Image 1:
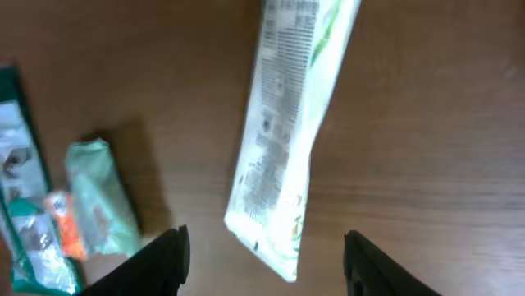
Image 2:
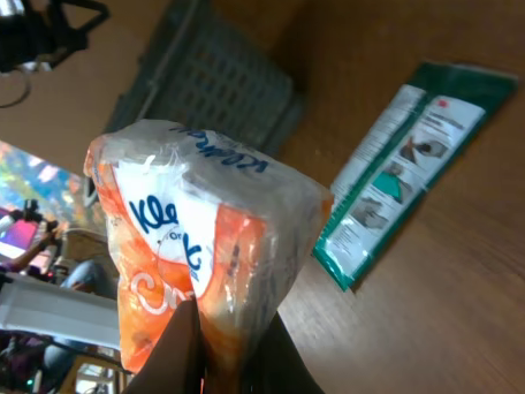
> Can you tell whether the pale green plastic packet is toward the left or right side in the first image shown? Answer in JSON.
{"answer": "left"}
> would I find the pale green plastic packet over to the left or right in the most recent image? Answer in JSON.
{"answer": "right"}
